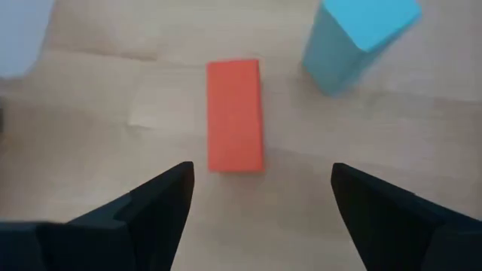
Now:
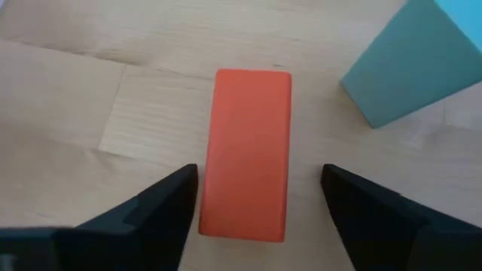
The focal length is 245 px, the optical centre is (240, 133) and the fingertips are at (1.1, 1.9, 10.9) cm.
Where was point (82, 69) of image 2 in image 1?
[112, 66]
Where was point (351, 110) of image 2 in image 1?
[311, 83]
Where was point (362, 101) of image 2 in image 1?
[316, 76]
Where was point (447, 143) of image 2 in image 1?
[383, 105]
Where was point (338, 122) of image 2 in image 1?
[302, 93]
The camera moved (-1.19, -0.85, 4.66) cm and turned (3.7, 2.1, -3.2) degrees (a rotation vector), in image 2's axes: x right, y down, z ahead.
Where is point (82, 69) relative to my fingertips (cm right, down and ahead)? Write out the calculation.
Match in image 1: (112, 66)
Lens distortion: small
Without the rotation = (112, 66) rotated by (-3.7, -2.1, 3.2) degrees = (106, 74)
Shift in x = 106 - 82 = 24 px
Pixels from centre = 106 - 240 = -134 px
Depth = (focal length * move right - pixels from centre * move ahead) / shift = (245 * (-1.19) - (-134) * 4.66) / 24 = (-291.55 - (-624.44)) / 24 = 332.89 / 24 = 13.9 cm
Right of the camera = (x - centre x) * depth / focal length = (82 - 240) * 13.9 / 245 = -9.0 cm
Down from the camera = (y - centre y) * depth / focal length = (69 - 133) * 13.9 / 245 = -3.6 cm
From the fingertips = (right, down, depth) - fingertips = (-9.0, -3.6, 13.9) - (1.1, 1.9, 10.9) = (-10.1, -5.5, 3.0) cm
Is that point where the fingertips would close? no
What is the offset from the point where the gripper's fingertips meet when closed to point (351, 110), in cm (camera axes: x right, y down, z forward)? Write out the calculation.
Match in image 1: (311, 83)
Lens distortion: small
Without the rotation = (311, 83) rotated by (-3.7, -2.1, 3.2) degrees = (303, 103)
Shift in x = 303 - 351 = -48 px
Pixels from centre = 303 - 240 = 63 px
Depth = (focal length * move right - pixels from centre * move ahead) / shift = (245 * (-1.19) - 63 * 4.66) / (-48) = (-291.55 - 293.58) / (-48) = -585.13 / (-48) = 12.2 cm
Right of the camera = (x - centre x) * depth / focal length = (351 - 240) * 12.2 / 245 = 5.5 cm
Down from the camera = (y - centre y) * depth / focal length = (110 - 133) * 12.2 / 245 = -1.1 cm
From the fingertips = (right, down, depth) - fingertips = (5.5, -1.1, 12.2) - (1.1, 1.9, 10.9) = (4.4, -3.0, 1.3) cm
Is that point where the fingertips would close? no
